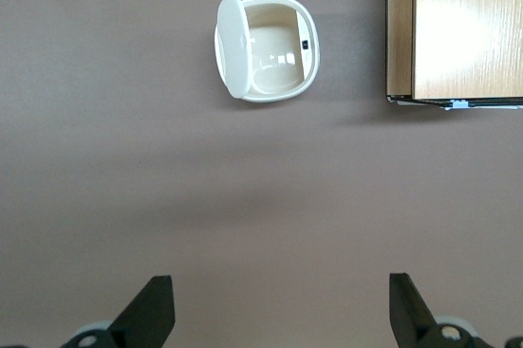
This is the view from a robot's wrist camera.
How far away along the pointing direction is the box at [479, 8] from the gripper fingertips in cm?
30.5cm
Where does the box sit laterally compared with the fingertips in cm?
Right 21.3cm
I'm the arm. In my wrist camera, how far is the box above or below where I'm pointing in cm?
Up 18.1cm
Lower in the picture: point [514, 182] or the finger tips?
The finger tips
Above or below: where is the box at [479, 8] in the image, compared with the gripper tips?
Above
